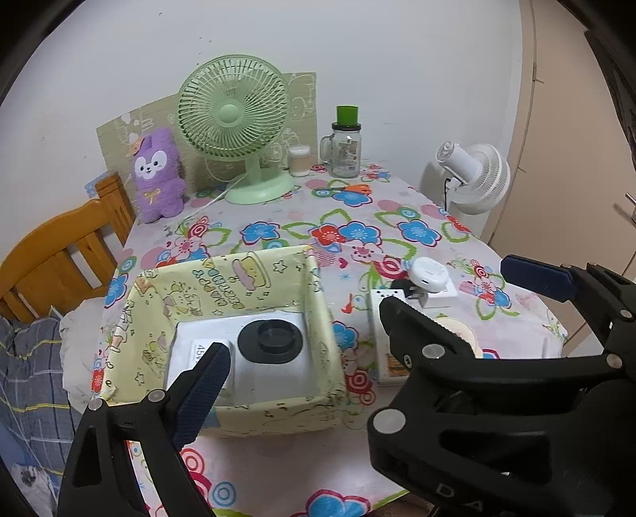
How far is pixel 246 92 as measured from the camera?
306 mm

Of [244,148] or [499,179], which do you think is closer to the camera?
[244,148]

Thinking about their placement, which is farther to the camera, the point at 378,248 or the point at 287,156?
the point at 287,156

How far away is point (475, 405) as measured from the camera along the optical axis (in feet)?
0.157

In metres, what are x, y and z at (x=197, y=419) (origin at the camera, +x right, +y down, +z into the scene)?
(-0.047, 0.054, 0.073)

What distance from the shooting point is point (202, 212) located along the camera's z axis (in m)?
0.488

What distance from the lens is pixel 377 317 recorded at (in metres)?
0.270

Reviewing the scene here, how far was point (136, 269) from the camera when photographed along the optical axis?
36.3 centimetres

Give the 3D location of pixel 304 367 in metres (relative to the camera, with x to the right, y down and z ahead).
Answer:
(-0.016, 0.092, 0.241)

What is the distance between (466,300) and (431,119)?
0.732 meters

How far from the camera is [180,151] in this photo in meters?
0.484

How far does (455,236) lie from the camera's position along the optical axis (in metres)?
0.408

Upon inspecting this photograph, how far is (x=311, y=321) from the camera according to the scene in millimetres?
221

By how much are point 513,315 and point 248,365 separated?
366mm

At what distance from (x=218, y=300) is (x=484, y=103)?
118.8 centimetres

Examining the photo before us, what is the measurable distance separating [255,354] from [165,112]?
587 mm

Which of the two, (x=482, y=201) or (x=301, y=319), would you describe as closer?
(x=301, y=319)

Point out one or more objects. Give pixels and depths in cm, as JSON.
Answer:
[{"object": "yellow cartoon-print box", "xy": [314, 279], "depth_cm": 20.3}]
